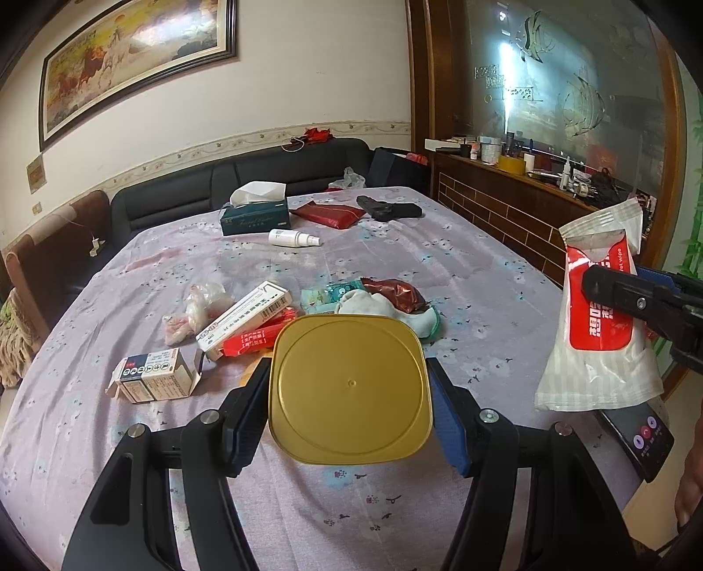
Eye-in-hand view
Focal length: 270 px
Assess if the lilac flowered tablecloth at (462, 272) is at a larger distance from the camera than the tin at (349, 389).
Yes
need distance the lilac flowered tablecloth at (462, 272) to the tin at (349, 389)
Roughly 329mm
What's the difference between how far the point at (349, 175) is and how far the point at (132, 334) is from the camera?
Roughly 1145mm
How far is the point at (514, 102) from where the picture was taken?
Roughly 757mm
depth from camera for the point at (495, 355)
Roughly 244mm
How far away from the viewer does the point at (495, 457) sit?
Roughly 55mm
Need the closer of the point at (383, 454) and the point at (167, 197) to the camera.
The point at (383, 454)
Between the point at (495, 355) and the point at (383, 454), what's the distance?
Roughly 212mm
